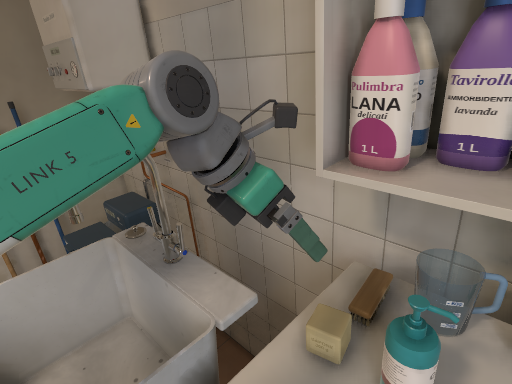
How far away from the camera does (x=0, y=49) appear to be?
1.42 meters

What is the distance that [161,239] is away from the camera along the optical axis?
82.0 cm

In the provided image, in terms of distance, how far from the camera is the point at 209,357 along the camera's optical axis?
645 mm

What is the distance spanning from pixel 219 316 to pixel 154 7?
3.578ft

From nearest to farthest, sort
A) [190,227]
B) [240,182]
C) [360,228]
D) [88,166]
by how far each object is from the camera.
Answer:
[88,166]
[240,182]
[360,228]
[190,227]

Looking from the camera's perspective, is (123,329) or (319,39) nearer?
(319,39)

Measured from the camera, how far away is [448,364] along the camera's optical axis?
0.53 m

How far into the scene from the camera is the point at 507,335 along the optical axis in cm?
57.0

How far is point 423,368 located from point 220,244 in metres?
1.05

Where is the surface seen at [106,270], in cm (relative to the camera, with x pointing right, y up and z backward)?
(-48.7, -25.5, -101.3)

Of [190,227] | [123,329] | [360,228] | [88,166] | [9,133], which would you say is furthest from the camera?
[190,227]

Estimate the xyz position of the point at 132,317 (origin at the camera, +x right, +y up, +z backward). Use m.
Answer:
(-0.432, -0.439, -1.088)

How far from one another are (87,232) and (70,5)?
1.00 meters

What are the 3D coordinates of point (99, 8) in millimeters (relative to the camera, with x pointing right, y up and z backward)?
(-540, 634, -1075)

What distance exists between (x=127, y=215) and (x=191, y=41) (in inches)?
33.11

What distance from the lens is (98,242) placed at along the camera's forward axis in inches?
38.55

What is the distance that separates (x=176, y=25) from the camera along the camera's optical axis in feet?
3.54

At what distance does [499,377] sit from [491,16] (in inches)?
21.80

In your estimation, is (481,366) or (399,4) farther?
(481,366)

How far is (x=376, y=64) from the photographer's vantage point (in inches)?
18.94

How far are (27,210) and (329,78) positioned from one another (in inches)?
18.12

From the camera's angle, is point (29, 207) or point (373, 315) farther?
point (373, 315)

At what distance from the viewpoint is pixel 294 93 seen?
0.83 meters
